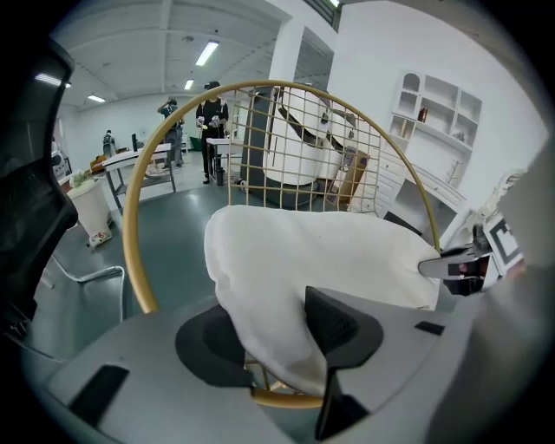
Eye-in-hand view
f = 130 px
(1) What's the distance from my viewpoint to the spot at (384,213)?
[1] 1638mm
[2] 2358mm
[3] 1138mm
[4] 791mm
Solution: 3
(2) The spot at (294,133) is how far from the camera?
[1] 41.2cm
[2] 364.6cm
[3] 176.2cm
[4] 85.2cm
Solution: 4
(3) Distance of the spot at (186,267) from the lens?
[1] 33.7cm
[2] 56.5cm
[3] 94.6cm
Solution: 2
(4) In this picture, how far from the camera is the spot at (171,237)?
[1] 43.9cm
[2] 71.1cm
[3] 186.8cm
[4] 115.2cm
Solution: 2
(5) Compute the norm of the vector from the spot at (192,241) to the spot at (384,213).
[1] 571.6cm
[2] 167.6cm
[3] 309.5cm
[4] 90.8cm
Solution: 2
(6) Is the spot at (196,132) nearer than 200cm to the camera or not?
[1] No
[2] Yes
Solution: 1
